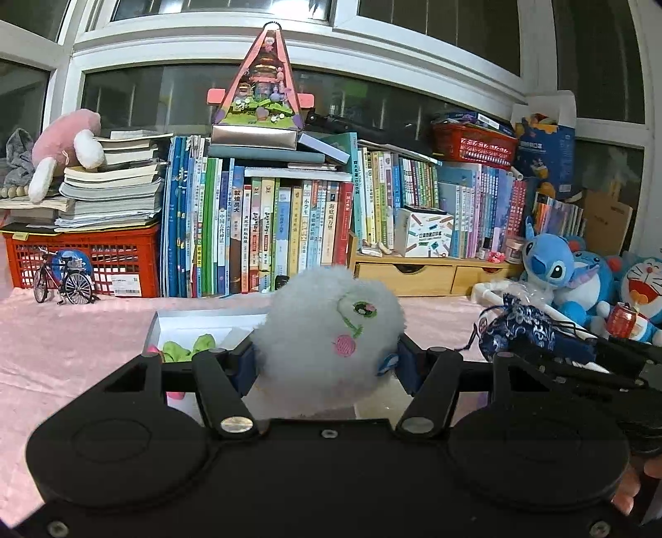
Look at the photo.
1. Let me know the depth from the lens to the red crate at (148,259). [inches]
18.4 inches.
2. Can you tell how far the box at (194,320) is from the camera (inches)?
16.8 inches.
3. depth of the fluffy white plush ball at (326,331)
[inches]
5.0 inches.
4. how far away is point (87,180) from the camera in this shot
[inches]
15.1 inches.
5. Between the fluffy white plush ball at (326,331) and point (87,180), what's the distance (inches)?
19.8 inches.
